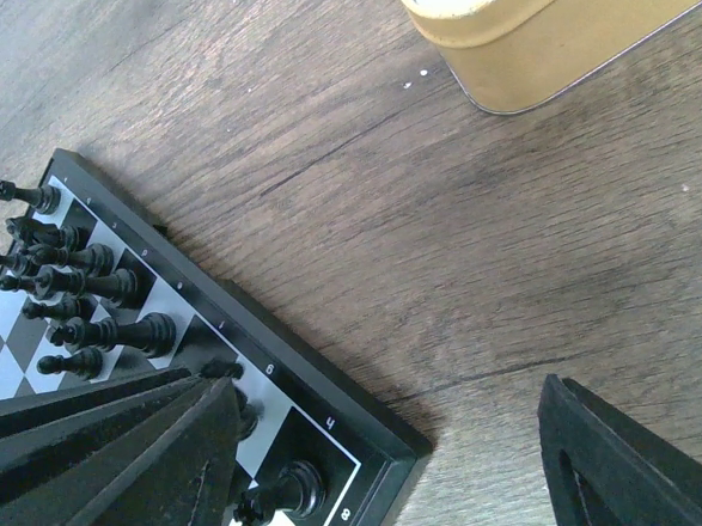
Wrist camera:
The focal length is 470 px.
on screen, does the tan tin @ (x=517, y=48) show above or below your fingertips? Above.
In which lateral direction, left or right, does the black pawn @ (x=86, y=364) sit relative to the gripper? Left.
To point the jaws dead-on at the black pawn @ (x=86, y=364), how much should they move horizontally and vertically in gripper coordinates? 14.1 centimeters left and 7.3 centimeters down.
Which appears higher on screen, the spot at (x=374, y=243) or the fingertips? The spot at (x=374, y=243).
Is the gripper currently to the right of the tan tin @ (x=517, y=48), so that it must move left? No.
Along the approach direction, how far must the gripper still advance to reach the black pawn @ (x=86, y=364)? 9.8 centimeters.
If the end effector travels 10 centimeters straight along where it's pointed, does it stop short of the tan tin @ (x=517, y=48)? No.
